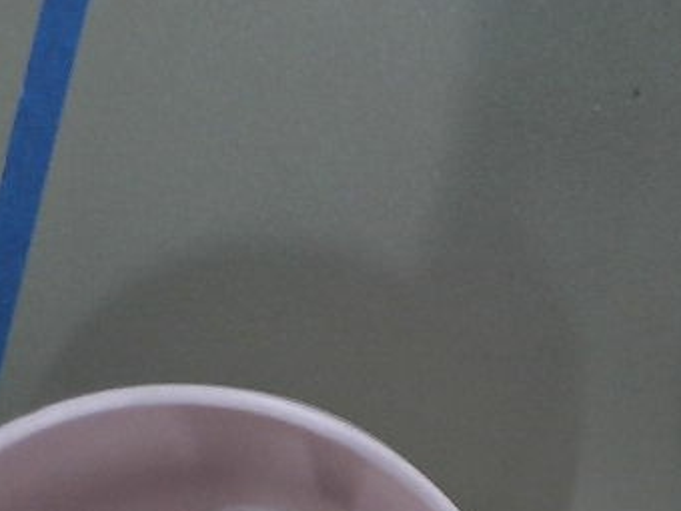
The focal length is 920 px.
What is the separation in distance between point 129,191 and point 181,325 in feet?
0.105

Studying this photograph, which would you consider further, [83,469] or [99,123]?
[99,123]

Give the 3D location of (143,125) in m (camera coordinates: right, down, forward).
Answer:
(-0.044, -0.029, 0.207)

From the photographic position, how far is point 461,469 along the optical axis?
20.5cm

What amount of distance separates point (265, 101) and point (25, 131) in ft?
0.177

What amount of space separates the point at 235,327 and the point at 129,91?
5.8cm

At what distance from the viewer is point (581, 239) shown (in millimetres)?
201

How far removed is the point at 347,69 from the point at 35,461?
10.3 cm

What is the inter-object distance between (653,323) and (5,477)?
0.449ft

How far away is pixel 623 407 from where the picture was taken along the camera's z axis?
20.2cm

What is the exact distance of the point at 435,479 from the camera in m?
0.205

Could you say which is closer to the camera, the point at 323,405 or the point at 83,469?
the point at 83,469

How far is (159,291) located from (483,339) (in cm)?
7.3

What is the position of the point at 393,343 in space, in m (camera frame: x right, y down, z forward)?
(0.012, 0.020, 0.205)

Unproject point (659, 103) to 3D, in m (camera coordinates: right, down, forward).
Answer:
(0.070, -0.033, 0.199)

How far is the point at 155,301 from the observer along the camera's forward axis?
208 mm

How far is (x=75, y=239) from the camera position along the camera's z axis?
209 millimetres

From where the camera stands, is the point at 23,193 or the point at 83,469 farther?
the point at 23,193

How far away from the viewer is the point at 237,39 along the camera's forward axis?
0.672ft

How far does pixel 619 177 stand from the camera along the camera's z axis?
0.657 feet

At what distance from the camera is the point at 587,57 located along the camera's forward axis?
200 mm
